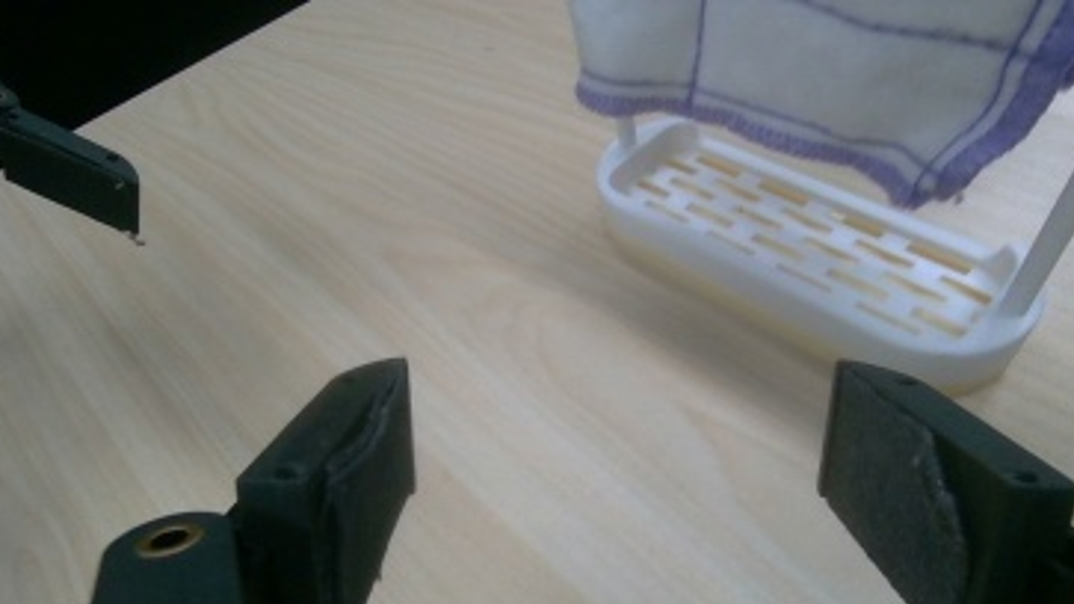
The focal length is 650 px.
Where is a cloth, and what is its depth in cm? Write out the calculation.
Position in the image: (892, 87)
Edges: (581, 103), (1048, 103)
Span in the image = 1048 - 581 = 467 px
Actual span: about 12.0 cm
Depth = focal length * actual span / span in the image = 650 * 12.0 / 467 = 16.7 cm
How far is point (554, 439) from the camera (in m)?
0.222
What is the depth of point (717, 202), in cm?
26.1
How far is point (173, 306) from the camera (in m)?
0.298
